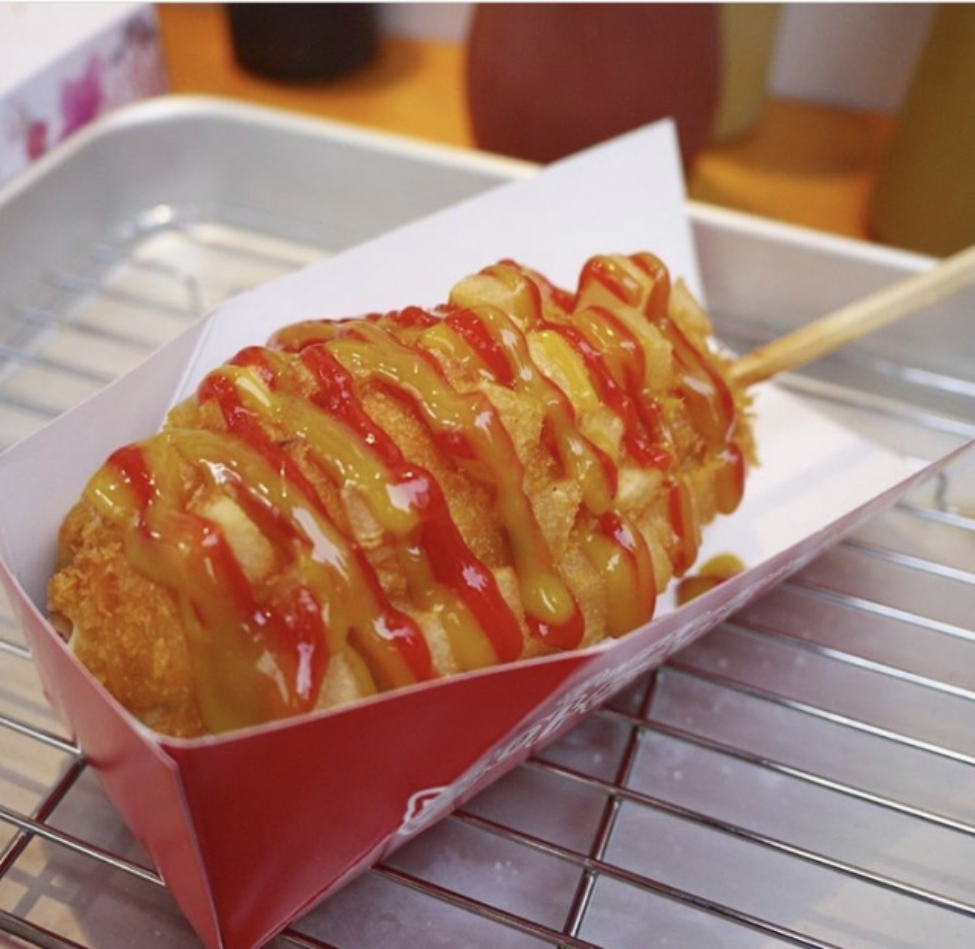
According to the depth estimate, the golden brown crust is 29.9 centimeters from the camera.
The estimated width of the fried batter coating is 6.5 centimeters.
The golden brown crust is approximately 5.7 centimeters in width.
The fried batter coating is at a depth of 28.1 centimeters.
